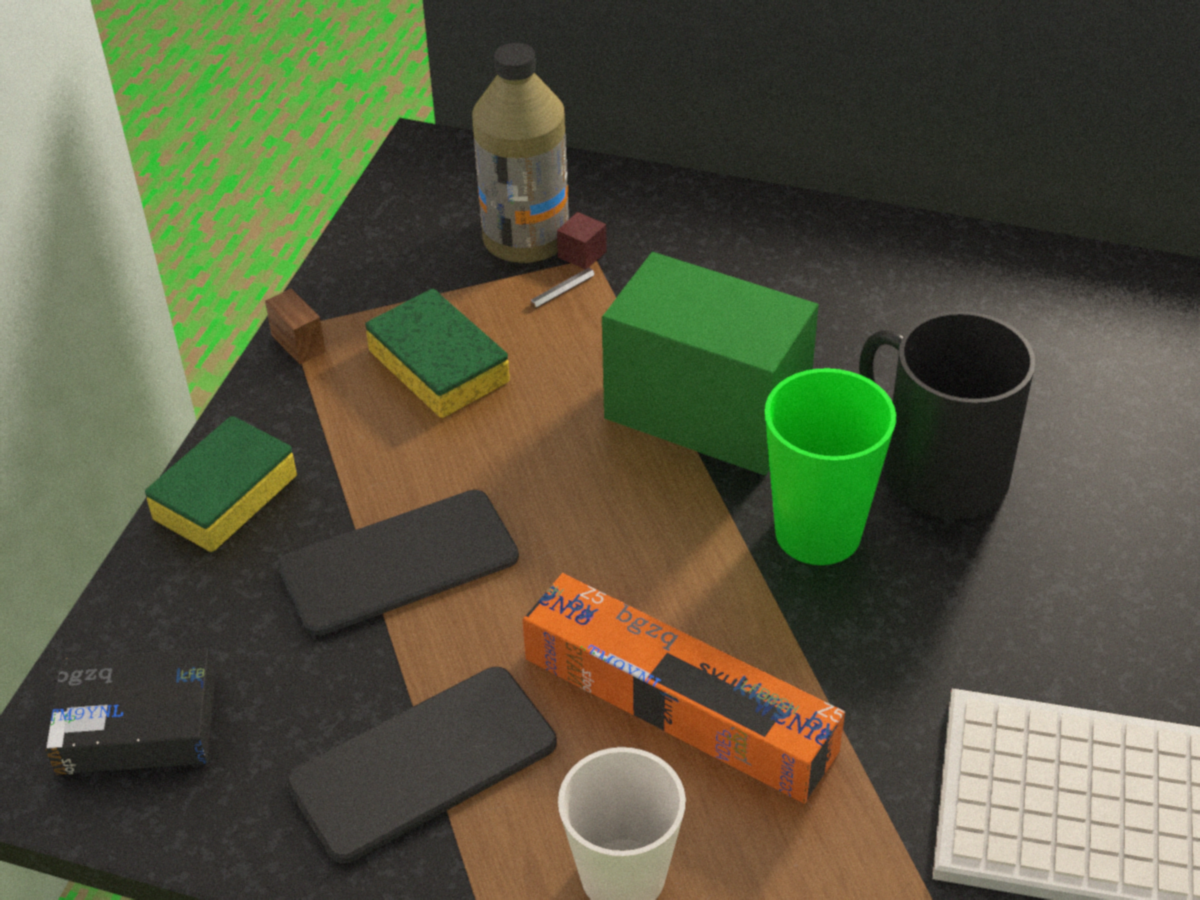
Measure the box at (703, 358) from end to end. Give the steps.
Actual size ≈ 13.0 cm
Opposite edges: (602, 323), (777, 384)
Apparent size = √((777 - 602)² + (384 - 323)²) = 185 px
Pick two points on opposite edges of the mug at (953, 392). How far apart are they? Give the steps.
Actual size ≈ 13.8 cm
Opposite edges: (934, 315), (983, 512)
Apparent size = √((983 - 934)² + (512 - 315)²) = 203 px
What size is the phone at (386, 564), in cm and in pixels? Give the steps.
Actual size ≈ 15.0 cm
Opposite edges: (291, 599), (502, 522)
Apparent size = √((502 - 291)² + (599 - 522)²) = 225 px
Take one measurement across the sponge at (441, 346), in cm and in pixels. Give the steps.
Actual size ≈ 6.9 cm
Opposite edges: (406, 385), (468, 319)
Apparent size = √((468 - 406)² + (385 - 319)²) = 91 px
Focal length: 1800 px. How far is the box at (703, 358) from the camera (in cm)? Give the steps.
Depth = focal length × actual size / apparent size = 1800 × 13.0 / 185 = 126.5 cm
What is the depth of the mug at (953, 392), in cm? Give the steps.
Depth = focal length × actual size / apparent size = 1800 × 13.8 / 203 = 122.4 cm
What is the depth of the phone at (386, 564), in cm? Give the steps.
Depth = focal length × actual size / apparent size = 1800 × 15.0 / 225 = 120.0 cm
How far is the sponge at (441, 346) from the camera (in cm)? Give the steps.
Depth = focal length × actual size / apparent size = 1800 × 6.9 / 91 = 136.5 cm
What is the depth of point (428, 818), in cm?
106.4
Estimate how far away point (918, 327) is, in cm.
120.2
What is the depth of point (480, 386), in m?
1.31
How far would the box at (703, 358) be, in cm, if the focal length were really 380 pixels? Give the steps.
Depth = focal length × actual size / apparent size = 380 × 13.0 / 185 = 26.7 cm
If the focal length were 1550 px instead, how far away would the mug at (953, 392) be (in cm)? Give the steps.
Depth = focal length × actual size / apparent size = 1550 × 13.8 / 203 = 105.4 cm
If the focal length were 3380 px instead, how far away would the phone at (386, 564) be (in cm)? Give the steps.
Depth = focal length × actual size / apparent size = 3380 × 15.0 / 225 = 225.3 cm
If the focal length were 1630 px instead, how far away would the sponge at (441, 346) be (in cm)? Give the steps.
Depth = focal length × actual size / apparent size = 1630 × 6.9 / 91 = 123.6 cm
